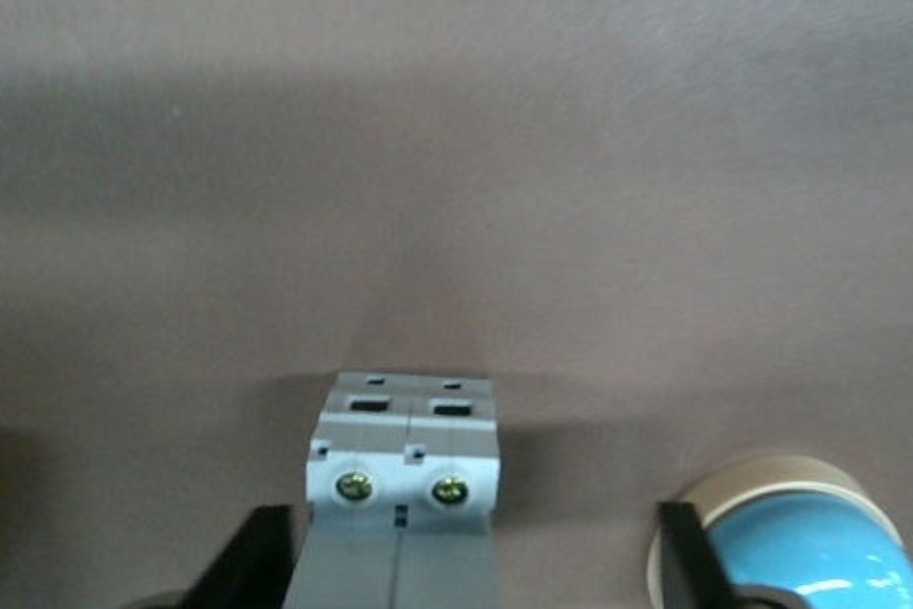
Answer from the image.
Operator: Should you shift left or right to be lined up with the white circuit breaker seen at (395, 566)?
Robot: left
